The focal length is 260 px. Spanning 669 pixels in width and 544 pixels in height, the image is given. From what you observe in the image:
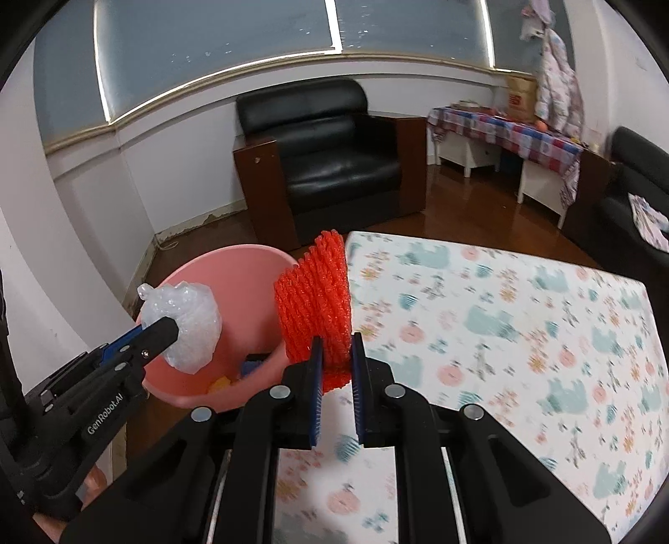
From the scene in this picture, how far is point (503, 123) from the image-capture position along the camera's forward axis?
1173mm

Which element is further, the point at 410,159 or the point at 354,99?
the point at 354,99

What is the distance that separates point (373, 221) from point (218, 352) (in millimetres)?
1051

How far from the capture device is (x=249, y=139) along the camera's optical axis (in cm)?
106.1

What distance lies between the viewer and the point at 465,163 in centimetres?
171.7

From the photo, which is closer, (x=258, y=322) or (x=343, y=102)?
(x=258, y=322)

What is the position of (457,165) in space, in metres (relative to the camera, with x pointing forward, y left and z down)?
(1.973, -1.085, -0.986)

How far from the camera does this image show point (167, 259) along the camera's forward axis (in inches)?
55.33

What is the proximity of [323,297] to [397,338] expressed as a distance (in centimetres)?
14.1

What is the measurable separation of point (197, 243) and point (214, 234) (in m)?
0.130

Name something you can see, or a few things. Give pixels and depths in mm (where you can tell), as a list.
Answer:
- red foam net sleeve (318,306)
- checked-cloth side table (510,130): 1144 mm
- floral animal-print cloth (502,327): 228 mm
- bin (234,272): 349 mm
- black armchair (335,155): 1244 mm

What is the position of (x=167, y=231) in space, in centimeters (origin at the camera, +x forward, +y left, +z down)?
(161.1, 126.3, -33.4)

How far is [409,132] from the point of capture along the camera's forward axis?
1.031 meters

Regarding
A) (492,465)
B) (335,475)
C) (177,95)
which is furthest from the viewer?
(177,95)

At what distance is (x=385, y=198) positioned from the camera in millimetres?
1219

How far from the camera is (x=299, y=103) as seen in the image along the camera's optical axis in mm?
1264

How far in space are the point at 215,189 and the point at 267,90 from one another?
30.36 inches

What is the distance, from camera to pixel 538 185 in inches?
46.21
